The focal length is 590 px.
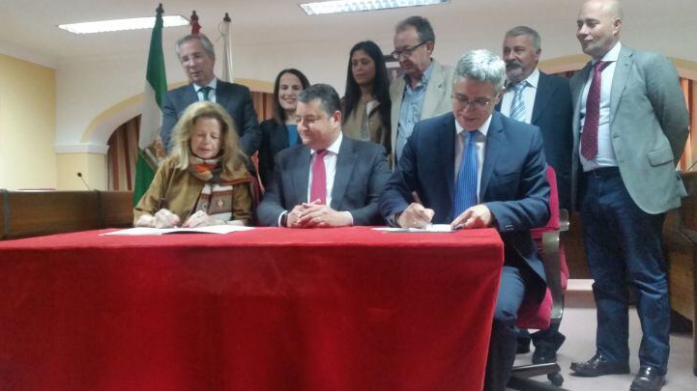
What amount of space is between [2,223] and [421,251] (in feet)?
9.17

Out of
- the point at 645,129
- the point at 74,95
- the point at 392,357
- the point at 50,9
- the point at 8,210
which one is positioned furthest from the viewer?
the point at 74,95

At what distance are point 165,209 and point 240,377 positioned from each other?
0.99m

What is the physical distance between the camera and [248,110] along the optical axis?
3077 millimetres

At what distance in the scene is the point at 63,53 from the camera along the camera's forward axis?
787cm

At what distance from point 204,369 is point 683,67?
661 cm

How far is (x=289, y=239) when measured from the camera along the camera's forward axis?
1.50 m

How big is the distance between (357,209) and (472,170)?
0.51 m

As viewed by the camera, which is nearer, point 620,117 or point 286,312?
point 286,312

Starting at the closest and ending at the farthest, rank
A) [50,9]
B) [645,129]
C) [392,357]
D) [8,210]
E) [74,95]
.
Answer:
[392,357]
[645,129]
[8,210]
[50,9]
[74,95]

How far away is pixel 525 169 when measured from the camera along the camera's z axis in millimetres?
1954

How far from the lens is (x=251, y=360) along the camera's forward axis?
1503mm

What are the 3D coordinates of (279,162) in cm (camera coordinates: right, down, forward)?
(-28, -14, 244)

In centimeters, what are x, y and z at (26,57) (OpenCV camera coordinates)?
(-415, -178, 768)

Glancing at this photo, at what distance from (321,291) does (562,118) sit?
1.73 metres

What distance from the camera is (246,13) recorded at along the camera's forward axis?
250 inches

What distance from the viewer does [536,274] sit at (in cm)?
185

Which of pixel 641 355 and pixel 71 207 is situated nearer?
pixel 641 355

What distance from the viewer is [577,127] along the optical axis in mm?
2652

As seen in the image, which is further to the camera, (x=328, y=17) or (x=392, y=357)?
(x=328, y=17)

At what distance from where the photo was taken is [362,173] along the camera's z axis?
2335 millimetres

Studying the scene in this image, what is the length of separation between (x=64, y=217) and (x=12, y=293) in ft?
7.70

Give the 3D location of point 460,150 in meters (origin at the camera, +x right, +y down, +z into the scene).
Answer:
(0.39, -0.16, 2.05)
